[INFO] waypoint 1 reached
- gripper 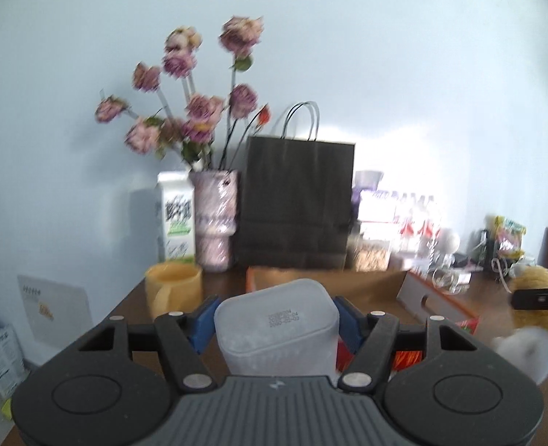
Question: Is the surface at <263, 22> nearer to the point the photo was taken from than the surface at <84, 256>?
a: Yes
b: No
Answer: a

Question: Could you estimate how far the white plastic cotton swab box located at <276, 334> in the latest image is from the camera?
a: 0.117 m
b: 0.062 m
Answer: a

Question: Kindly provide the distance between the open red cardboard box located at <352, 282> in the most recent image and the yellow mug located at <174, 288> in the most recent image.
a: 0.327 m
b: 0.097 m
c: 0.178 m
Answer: a

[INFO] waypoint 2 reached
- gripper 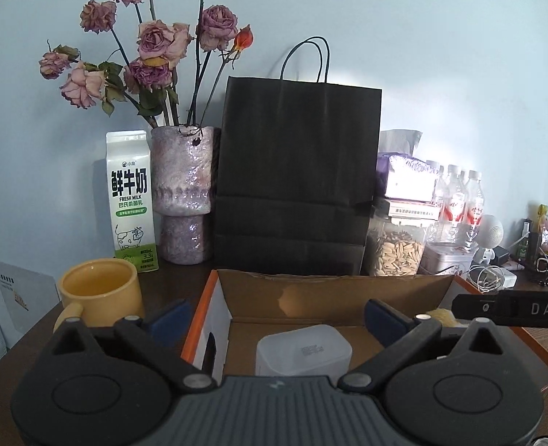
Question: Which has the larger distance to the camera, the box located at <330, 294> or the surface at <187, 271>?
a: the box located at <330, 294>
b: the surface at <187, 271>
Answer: b

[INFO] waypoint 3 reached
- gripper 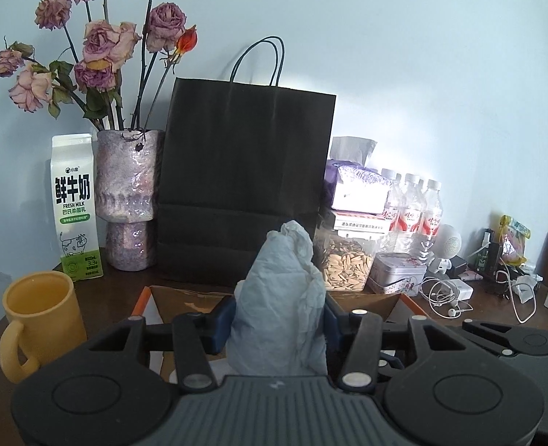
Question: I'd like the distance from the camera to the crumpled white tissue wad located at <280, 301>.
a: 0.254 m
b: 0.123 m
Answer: b

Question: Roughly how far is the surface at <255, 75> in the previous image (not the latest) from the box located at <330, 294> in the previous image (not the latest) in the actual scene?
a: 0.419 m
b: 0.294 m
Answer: a

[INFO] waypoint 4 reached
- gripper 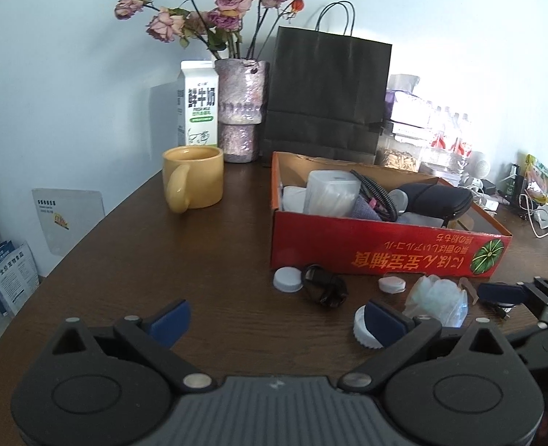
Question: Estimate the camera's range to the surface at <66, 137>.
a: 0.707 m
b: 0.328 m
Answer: a

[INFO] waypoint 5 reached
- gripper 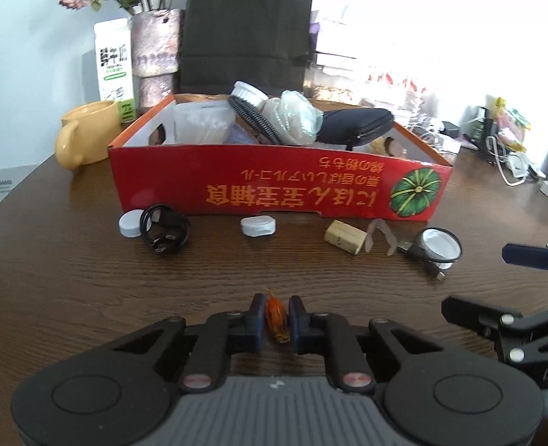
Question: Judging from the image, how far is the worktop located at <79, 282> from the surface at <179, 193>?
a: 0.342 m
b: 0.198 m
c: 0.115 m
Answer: c

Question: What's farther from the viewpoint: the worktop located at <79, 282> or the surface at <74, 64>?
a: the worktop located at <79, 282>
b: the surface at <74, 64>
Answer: b

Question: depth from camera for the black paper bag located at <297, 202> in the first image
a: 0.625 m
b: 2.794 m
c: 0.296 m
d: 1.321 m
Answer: a

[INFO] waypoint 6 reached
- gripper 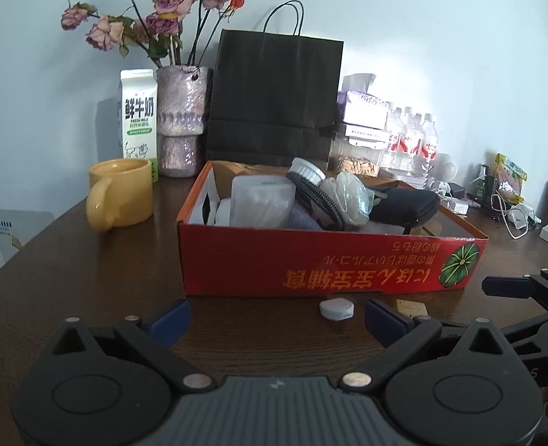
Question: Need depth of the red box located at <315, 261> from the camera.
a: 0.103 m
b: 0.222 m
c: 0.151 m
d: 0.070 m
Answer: b

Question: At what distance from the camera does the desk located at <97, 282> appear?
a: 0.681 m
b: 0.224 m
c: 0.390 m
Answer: b

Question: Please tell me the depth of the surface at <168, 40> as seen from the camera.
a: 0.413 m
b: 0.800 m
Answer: a

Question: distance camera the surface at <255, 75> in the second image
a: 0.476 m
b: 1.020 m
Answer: a

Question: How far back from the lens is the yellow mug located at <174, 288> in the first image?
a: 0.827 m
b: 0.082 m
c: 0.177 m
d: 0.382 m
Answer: d

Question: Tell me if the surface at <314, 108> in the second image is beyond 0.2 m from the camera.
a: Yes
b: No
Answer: a

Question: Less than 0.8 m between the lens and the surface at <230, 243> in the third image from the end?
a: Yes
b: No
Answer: a

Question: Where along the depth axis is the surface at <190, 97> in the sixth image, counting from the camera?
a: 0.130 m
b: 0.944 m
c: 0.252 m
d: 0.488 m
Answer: d

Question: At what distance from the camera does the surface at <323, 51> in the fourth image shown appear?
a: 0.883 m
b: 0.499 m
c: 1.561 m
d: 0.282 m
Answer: b

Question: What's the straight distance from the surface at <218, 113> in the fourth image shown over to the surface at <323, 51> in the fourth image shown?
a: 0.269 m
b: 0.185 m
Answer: a

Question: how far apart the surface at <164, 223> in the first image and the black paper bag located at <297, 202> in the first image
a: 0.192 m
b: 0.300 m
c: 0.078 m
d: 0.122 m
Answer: b

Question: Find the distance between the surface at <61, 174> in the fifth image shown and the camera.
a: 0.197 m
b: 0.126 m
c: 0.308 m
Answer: c

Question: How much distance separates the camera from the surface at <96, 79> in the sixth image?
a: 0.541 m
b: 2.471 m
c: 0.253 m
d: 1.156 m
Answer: a

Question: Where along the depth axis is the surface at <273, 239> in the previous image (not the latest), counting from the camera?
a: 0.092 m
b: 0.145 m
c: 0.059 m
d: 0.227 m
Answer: d

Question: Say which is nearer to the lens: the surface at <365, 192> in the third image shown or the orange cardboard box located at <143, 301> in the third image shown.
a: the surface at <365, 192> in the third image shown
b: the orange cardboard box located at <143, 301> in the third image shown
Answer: b

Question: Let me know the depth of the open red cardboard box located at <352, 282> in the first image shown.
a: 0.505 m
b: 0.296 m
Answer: a

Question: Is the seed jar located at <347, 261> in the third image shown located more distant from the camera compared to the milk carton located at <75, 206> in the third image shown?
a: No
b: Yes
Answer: b

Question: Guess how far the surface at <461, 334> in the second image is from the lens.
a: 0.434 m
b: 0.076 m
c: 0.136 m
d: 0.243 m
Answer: b

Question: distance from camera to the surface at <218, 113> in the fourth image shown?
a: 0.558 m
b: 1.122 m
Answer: a

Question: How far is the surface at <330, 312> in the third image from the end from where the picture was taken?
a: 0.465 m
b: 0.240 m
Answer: b

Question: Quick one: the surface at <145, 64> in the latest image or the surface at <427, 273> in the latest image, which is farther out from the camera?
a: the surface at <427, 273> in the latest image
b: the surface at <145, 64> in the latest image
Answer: b

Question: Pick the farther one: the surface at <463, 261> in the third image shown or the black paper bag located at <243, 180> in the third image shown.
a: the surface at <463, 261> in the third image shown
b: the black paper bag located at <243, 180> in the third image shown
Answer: a

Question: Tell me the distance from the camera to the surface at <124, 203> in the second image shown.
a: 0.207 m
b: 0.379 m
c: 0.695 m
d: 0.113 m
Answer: b

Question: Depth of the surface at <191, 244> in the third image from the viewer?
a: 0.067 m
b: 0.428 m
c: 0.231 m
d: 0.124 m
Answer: b

